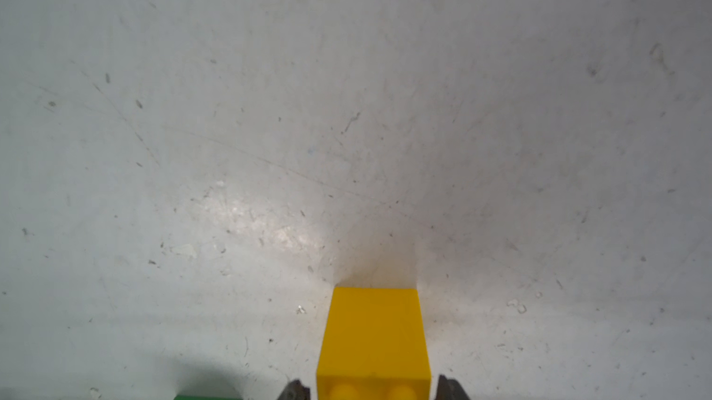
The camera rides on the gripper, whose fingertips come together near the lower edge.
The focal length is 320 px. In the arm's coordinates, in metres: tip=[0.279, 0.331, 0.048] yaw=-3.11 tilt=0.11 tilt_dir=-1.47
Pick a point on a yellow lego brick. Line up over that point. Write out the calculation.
Yellow lego brick: pixel (374, 377)
Where the gripper would land: (375, 398)
Offset right in the picture ≈ -0.001 m
Offset up in the picture ≈ 0.012 m
Picture right, in the arm's axes = (cos(yaw), sin(yaw)) = (cos(-3.11), sin(-3.11)) = (-1.000, -0.032)
Picture up, in the arm's axes = (-sin(yaw), cos(yaw)) = (0.032, -1.000)
Move = offset right * picture right + offset up * picture up = -0.001 * (-1.000, -0.032) + 0.012 * (0.032, -1.000) = (0.001, -0.012) m
Goal = tip + move = (0.279, 0.331) + (0.001, -0.012) = (0.280, 0.319) m
Length of the move = sqrt(0.001^2 + (-0.012)^2) = 0.012 m
Lined up to begin with (within 0.02 m)? 0.012 < 0.02, so yes
